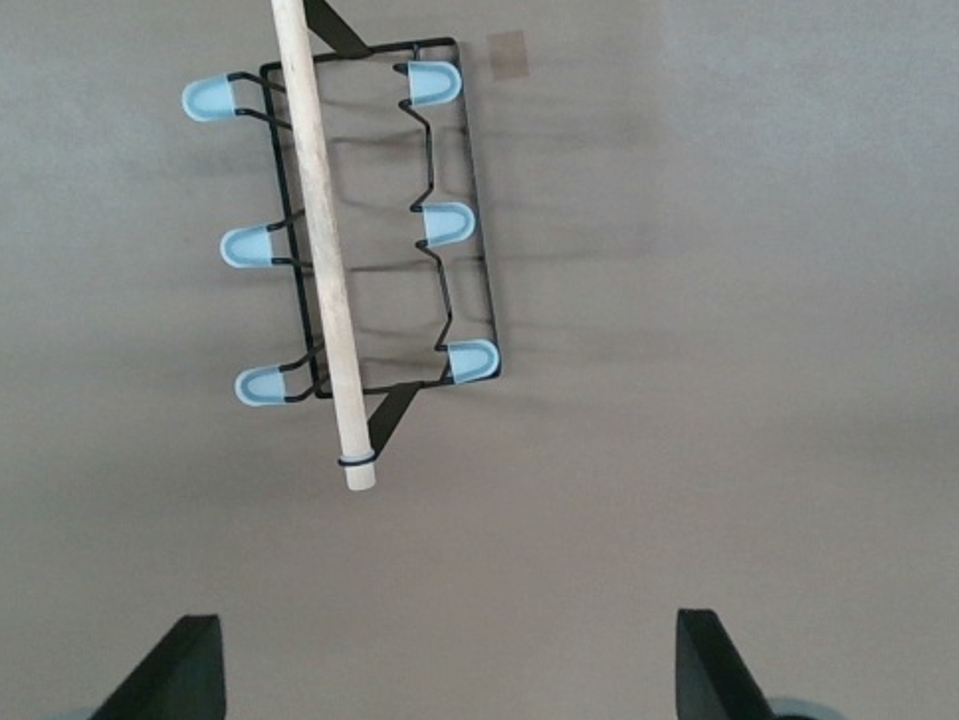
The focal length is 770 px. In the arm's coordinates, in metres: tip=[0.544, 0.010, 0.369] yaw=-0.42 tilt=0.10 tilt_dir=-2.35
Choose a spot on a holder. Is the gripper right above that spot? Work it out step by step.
Holder: pixel (357, 239)
Spot straight below the gripper: (506, 325)
Offset right in the image ≈ -0.101 m
Offset up in the image ≈ 0.061 m
Image right, in the arm's axes = (cos(yaw), sin(yaw)) = (cos(-0.42), sin(-0.42)) = (0.913, -0.408)
Image up, in the arm's axes = (-sin(yaw), cos(yaw)) = (0.408, 0.913)
Move = offset right · image right + offset up · image up = -0.101 · (0.913, -0.408) + 0.061 · (0.408, 0.913) = (-0.067, 0.097) m
Goal = tip + move = (0.544, 0.010) + (-0.067, 0.097) = (0.477, 0.107) m
Length of the move = √((-0.067)² + 0.097²) = 0.118 m
Lined up (within 0.02 m)? 0.118 ≥ 0.02, so no
